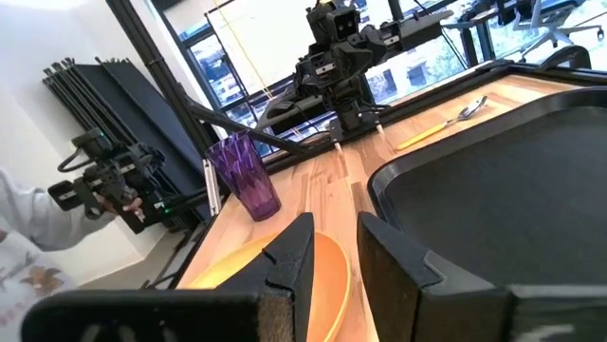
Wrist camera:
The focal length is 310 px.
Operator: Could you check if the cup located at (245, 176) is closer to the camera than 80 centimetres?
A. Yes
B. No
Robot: A. Yes
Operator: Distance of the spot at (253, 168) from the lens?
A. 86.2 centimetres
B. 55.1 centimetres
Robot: B. 55.1 centimetres
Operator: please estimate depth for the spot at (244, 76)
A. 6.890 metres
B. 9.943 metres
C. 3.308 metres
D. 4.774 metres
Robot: C. 3.308 metres
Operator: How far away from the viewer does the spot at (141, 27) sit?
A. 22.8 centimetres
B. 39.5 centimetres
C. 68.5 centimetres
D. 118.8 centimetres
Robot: C. 68.5 centimetres
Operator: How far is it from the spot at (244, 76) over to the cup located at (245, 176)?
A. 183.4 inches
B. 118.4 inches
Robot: B. 118.4 inches
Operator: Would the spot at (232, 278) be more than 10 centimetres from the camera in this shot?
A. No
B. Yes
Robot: A. No
